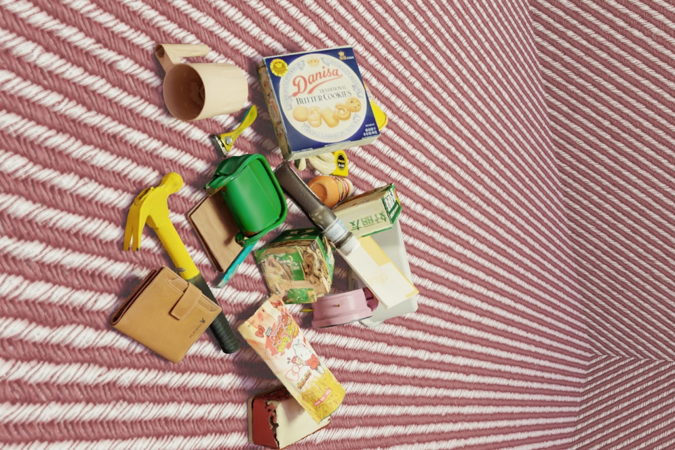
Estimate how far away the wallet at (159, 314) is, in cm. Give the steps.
Opposite edges: (190, 283), (140, 344)
Real size across the line of sight ≈ 11.1 cm
Apparent size = √((190 − 140)² + (344 − 283)²) = 79 px
Focal length ≈ 620 px
Distance = focal length × real size / apparent size = 620 × 11.1 / 79 = 87.1 cm
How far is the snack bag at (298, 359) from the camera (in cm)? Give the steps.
Opposite edges: (256, 310), (337, 408)
Real size across the line of sight ≈ 21.3 cm
Apparent size = √((337 − 256)² + (408 − 310)²) = 127 px
Distance = focal length × real size / apparent size = 620 × 21.3 / 127 = 104.0 cm
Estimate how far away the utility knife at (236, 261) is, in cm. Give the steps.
Opposite edges: (252, 242), (218, 288)
Real size across the line of sight ≈ 9.4 cm
Apparent size = √((252 − 218)² + (288 − 242)²) = 57 px
Distance = focal length × real size / apparent size = 620 × 9.4 / 57 = 102.2 cm
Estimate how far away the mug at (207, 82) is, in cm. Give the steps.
Opposite edges: (162, 82), (248, 82)
Real size across the line of sight ≈ 12.9 cm
Apparent size = 248 − 162 = 86 px
Distance = focal length × real size / apparent size = 620 × 12.9 / 86 = 93.0 cm
